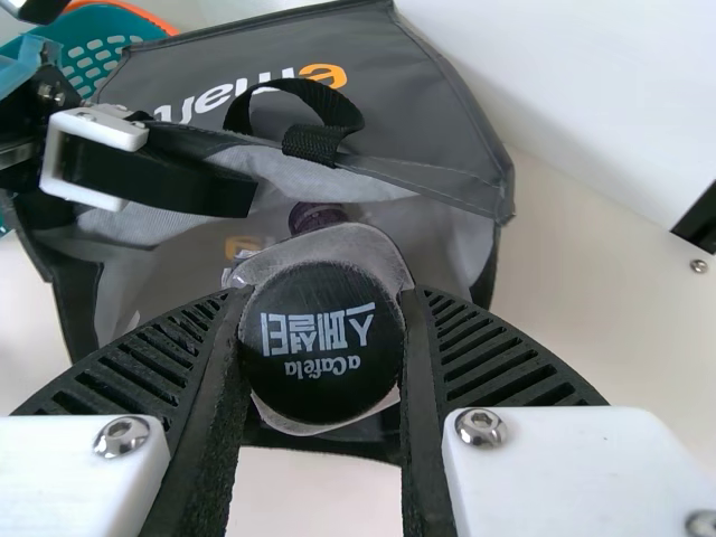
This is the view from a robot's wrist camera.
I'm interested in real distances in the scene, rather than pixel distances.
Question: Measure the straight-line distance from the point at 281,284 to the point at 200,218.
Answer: About 6.6 inches apart.

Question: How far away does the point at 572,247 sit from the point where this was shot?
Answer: Maybe 16.6 inches.

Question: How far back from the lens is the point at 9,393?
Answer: The point at 9,393 sits about 17.0 inches away.

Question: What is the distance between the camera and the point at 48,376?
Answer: It's 17.1 inches away.

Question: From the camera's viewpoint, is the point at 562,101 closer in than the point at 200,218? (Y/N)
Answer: N

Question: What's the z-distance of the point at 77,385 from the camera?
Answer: The depth is 3.0 inches.

